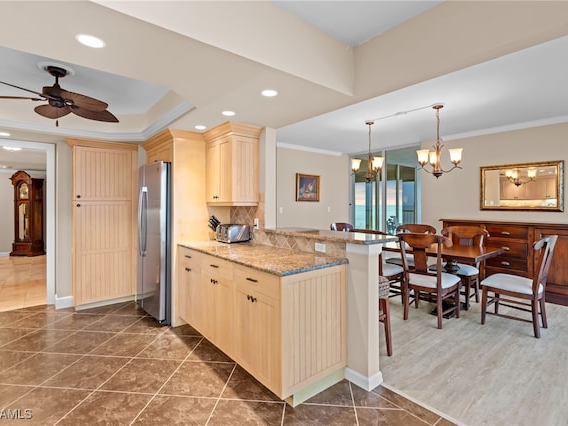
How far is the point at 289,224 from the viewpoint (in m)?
6.34

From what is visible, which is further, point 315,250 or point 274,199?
point 274,199

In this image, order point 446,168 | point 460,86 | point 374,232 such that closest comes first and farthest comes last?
point 460,86
point 374,232
point 446,168

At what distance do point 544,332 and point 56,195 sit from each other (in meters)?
6.00

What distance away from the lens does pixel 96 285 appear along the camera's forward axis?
4.07 meters

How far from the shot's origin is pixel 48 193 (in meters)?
4.09

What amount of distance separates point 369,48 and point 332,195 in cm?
488

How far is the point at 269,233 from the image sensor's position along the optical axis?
3.26 m

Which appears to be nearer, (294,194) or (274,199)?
(274,199)

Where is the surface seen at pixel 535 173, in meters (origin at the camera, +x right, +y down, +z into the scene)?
(3.68, -0.58, 4.51)

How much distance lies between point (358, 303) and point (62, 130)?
158 inches

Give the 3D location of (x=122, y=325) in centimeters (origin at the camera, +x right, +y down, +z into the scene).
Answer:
(-181, 126, 344)

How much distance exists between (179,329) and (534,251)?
4.69m

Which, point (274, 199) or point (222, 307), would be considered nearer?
point (222, 307)

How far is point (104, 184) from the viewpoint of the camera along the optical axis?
415 cm

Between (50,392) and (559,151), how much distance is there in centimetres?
629

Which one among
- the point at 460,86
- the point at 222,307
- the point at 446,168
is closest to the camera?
the point at 222,307

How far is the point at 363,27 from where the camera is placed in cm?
211

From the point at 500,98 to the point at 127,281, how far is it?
5.21 meters

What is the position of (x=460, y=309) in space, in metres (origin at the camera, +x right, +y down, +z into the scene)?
(2.20, 1.21, 3.85)

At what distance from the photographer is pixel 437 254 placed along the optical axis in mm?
3269

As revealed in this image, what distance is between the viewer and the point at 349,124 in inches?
183

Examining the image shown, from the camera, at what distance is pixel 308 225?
6.57 meters
